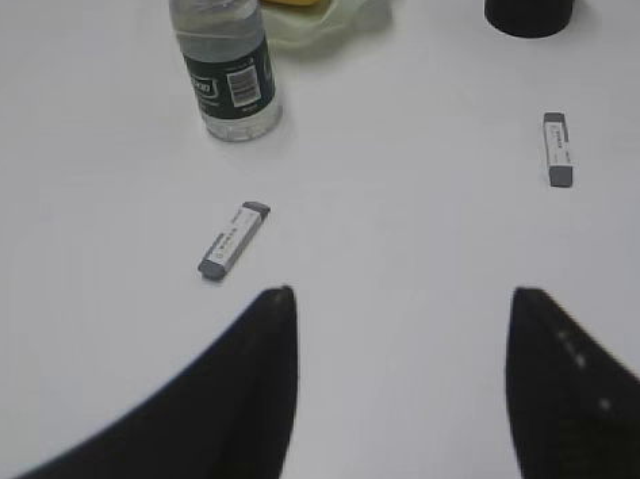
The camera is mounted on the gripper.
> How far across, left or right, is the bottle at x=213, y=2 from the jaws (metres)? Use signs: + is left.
+0.115
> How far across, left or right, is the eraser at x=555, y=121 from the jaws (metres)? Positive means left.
-0.122
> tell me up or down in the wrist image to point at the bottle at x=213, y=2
up
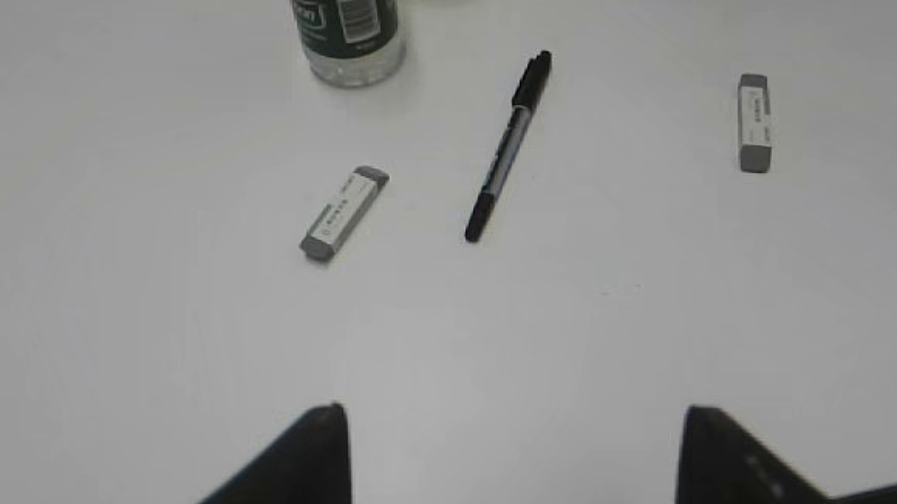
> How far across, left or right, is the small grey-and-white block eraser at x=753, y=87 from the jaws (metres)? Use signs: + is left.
-0.144
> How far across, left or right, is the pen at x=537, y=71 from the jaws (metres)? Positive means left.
-0.020
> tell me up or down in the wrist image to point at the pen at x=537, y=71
up
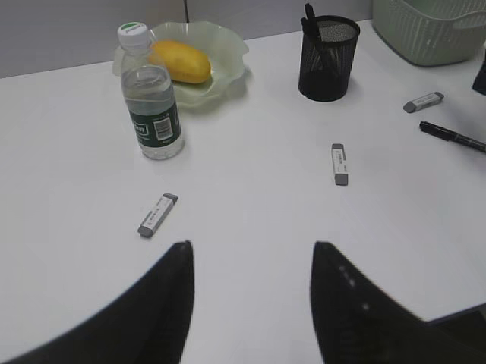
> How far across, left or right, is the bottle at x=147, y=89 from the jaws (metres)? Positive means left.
+0.114
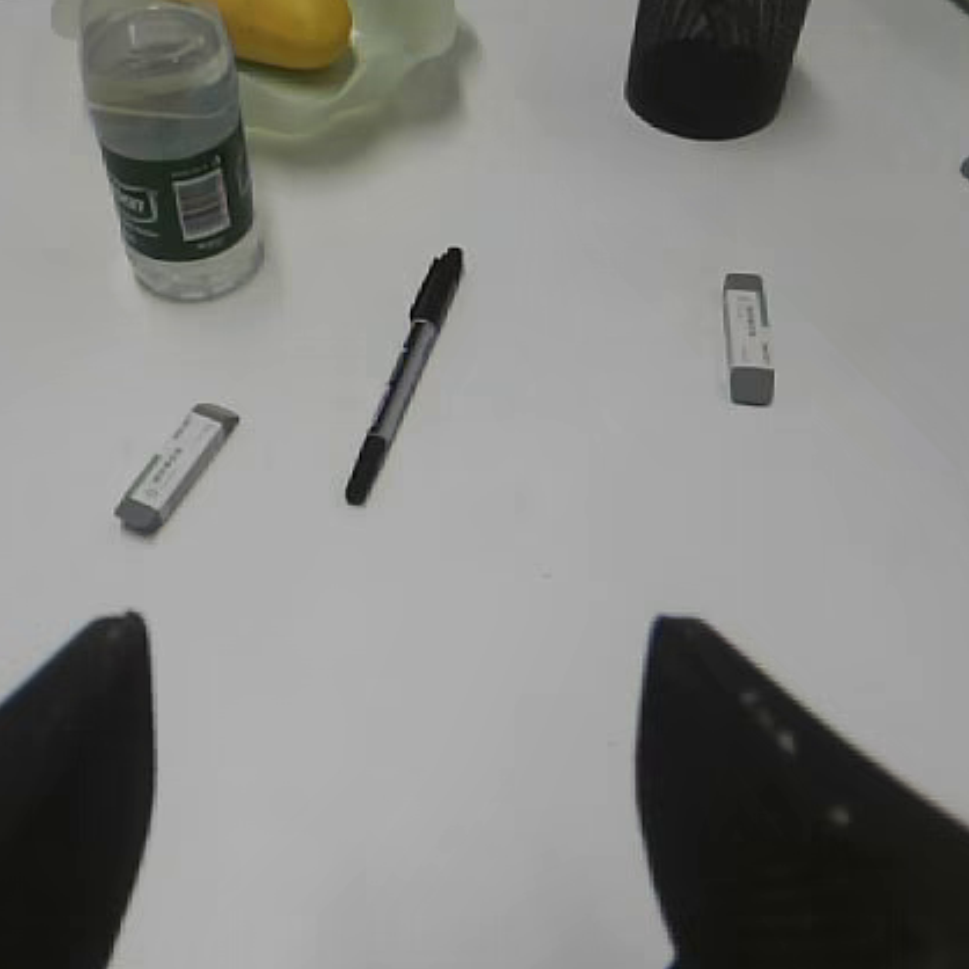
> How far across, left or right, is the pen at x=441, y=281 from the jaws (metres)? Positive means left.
-0.027
